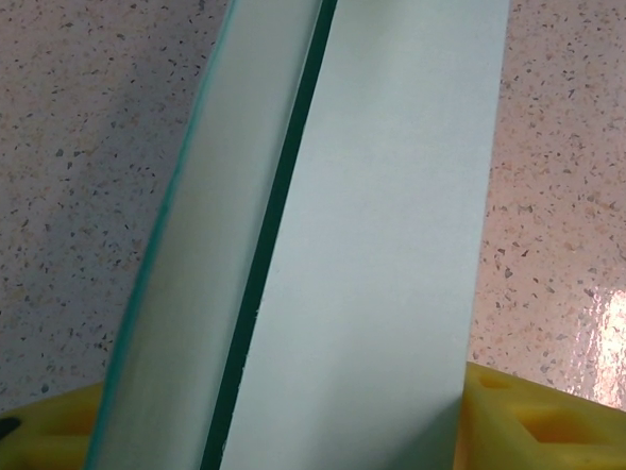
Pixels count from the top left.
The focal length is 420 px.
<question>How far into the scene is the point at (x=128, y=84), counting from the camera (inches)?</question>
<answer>8.4 in</answer>
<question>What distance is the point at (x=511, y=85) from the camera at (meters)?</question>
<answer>0.200 m</answer>
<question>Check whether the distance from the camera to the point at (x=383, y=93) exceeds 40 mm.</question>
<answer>yep</answer>
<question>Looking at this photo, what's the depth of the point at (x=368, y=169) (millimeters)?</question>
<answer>83 mm</answer>
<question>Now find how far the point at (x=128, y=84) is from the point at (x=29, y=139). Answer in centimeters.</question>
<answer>5.6 cm</answer>
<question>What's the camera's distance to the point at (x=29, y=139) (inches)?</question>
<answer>8.2 in</answer>
